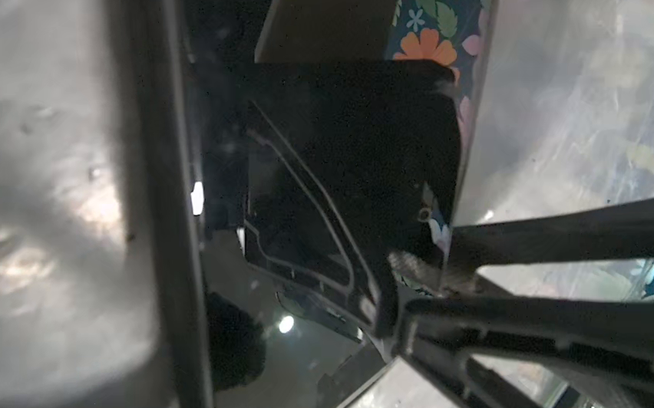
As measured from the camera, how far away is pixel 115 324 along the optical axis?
0.077 m

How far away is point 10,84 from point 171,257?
0.113ft

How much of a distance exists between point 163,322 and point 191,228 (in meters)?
0.018

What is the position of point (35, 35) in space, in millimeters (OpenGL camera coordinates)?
(-32, 17, -52)

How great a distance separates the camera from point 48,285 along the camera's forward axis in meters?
0.065

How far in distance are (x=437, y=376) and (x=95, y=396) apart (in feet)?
0.241

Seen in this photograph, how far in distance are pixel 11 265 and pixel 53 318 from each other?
11 millimetres

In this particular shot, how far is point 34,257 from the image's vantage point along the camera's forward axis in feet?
0.204

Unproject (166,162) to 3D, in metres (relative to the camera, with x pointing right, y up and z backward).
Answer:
(-0.023, 0.006, -0.070)

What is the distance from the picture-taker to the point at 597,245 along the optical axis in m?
0.131

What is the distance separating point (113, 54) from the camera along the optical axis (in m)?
0.060

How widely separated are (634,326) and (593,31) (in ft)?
0.456

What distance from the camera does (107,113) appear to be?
62 millimetres

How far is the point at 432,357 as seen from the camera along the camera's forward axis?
0.391ft

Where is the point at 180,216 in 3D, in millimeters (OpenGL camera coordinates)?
(-22, -2, -74)

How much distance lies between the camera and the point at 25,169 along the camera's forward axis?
5.7cm

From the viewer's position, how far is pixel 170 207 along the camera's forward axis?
0.074 meters
